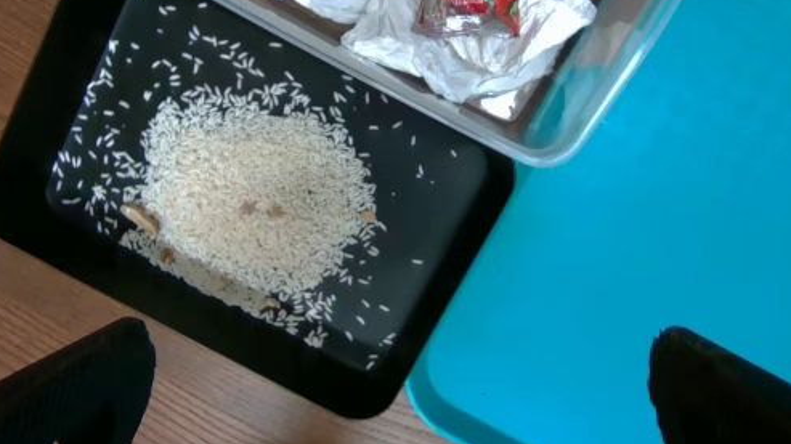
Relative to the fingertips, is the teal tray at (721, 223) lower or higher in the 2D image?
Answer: higher
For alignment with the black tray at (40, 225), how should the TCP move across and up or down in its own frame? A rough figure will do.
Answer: left: 0.23 m; down: 0.11 m
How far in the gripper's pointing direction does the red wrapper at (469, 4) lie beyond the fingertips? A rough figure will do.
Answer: 0.20 m
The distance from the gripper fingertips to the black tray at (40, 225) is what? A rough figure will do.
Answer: 0.33 m
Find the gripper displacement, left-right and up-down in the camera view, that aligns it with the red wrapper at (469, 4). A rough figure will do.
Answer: right: 0.03 m; up: 0.03 m
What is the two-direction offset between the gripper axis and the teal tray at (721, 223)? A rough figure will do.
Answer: right: 0.20 m; down: 0.10 m
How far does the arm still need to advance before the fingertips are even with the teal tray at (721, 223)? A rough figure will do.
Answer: 0.20 m
